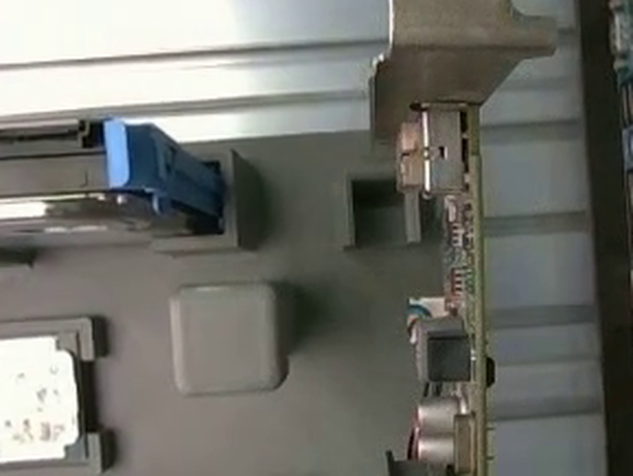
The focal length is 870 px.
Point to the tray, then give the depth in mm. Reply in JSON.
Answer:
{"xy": [307, 470], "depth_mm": 364}

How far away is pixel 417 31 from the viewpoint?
12.5 cm

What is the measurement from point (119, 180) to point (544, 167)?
0.702 feet

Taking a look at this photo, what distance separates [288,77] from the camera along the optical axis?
37.7cm

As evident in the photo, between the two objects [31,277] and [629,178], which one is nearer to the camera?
[629,178]

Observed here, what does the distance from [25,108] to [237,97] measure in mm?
92

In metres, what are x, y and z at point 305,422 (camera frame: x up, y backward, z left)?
(-0.078, -0.365, 0.004)

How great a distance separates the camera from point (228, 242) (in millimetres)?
331

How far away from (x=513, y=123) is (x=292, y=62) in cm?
9.9

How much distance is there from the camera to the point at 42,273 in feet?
1.233

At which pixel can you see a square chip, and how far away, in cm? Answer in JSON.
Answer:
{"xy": [31, 404], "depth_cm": 35.7}

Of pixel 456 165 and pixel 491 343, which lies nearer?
pixel 456 165

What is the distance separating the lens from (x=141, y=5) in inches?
15.10

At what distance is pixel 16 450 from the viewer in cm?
35.7

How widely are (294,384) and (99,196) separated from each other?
166 mm

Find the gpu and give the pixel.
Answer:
[463,295]

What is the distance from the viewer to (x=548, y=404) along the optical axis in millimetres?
363

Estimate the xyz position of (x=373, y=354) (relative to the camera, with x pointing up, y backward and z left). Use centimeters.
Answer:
(-5.0, -36.5, -2.5)

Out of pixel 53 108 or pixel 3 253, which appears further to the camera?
pixel 53 108

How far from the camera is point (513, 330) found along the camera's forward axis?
1.200 feet
